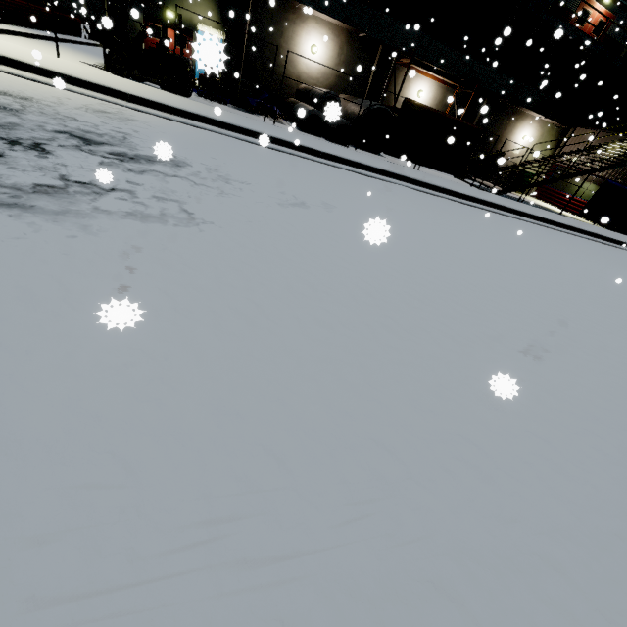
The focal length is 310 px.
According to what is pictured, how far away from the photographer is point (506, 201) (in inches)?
538

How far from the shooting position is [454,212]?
8930 mm

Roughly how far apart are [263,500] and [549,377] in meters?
2.89

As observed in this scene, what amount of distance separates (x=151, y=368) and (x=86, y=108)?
7.14 metres

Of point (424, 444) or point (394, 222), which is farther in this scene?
point (394, 222)

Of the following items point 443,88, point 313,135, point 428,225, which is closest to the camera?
point 428,225

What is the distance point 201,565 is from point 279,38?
840 inches

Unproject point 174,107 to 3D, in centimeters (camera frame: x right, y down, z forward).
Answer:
(-346, -515, 784)

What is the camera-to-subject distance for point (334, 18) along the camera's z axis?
15.1 meters

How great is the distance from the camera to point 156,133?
612 centimetres

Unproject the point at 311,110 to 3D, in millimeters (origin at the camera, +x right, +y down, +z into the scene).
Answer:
(-103, -8526, 13148)

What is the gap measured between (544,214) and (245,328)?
16.6 meters

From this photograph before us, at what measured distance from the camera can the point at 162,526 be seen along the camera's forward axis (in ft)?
3.87

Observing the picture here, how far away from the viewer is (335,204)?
5.79 meters

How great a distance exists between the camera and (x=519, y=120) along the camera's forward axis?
2150cm

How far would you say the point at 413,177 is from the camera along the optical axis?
10.4 m

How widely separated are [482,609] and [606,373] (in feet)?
10.7

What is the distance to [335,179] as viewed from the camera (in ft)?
25.1

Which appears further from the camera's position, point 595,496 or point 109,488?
point 595,496

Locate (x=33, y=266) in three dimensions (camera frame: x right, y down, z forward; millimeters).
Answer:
(-1880, -313, 2107)

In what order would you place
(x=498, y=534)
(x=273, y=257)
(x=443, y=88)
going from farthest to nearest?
(x=443, y=88) > (x=273, y=257) > (x=498, y=534)

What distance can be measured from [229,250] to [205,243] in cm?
24

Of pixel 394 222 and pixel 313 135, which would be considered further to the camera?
pixel 313 135
